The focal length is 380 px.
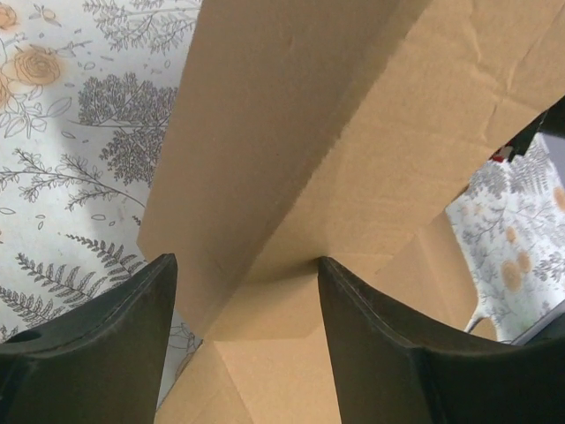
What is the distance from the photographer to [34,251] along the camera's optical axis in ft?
0.707

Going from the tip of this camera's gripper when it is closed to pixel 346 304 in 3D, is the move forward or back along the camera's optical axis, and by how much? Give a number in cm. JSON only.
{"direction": "back", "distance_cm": 4.0}

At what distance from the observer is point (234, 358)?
199 millimetres

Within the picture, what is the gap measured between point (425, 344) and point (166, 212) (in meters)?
0.135

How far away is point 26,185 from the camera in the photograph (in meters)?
0.222

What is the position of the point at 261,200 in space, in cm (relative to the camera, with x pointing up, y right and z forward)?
(0.4, -0.7, 12.7)

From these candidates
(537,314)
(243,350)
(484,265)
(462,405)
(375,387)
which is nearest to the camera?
(462,405)

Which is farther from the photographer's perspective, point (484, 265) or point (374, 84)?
point (484, 265)

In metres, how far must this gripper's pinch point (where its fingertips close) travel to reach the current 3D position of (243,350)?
0.077

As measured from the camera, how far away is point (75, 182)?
0.237 m

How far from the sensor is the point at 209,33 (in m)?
0.126

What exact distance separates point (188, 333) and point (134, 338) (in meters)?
0.169

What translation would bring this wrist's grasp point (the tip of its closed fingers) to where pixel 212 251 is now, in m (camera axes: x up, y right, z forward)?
(0.004, -0.016, 0.007)

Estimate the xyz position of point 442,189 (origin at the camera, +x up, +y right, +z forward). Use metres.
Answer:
(0.008, 0.055, 0.135)

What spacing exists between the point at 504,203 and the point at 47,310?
53.2 cm

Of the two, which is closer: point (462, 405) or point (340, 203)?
point (462, 405)

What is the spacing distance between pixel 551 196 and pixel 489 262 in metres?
0.219

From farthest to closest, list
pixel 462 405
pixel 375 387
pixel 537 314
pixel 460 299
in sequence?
pixel 537 314 → pixel 460 299 → pixel 375 387 → pixel 462 405

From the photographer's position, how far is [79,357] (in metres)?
0.064

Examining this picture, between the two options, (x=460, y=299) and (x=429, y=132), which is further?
(x=460, y=299)

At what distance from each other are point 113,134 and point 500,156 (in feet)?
0.923

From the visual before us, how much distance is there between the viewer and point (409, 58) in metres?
0.090

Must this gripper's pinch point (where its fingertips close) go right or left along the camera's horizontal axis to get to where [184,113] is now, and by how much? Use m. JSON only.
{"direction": "left", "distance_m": 0.026}

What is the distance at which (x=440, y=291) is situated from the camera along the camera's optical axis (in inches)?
15.49

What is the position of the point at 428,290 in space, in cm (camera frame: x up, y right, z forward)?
(-7.7, 14.3, 38.3)

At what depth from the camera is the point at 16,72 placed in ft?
0.769

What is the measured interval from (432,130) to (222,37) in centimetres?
7.1
